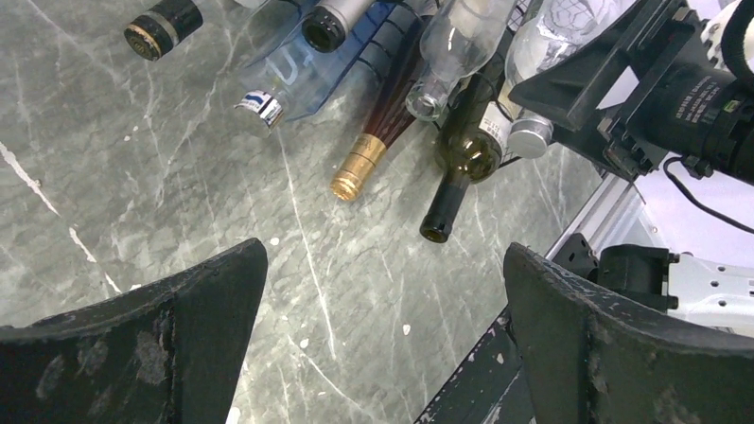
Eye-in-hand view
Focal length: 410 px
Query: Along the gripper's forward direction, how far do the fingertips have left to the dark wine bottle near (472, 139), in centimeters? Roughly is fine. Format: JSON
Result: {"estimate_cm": 24}
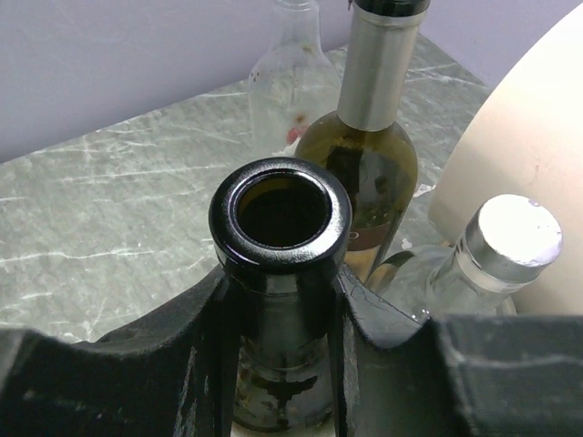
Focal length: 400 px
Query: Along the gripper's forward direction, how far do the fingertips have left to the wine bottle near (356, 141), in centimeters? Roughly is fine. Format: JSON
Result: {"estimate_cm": 8}
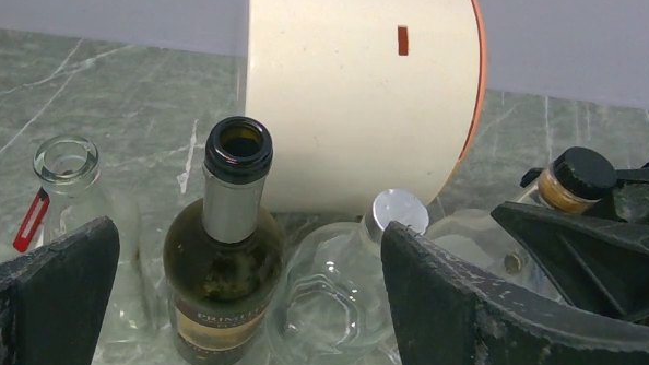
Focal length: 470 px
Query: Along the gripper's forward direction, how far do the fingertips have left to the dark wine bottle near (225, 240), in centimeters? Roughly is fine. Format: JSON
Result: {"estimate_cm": 5}
